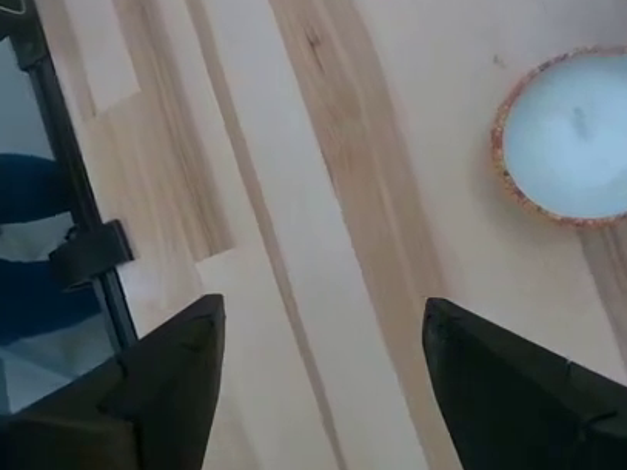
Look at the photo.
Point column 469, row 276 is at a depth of 8.9 inches.
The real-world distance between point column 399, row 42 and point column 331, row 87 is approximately 1.4 inches.
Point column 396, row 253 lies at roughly 9.3 inches from the camera.
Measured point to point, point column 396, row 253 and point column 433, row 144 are 2.0 inches apart.
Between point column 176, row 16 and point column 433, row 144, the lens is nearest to point column 433, row 144.
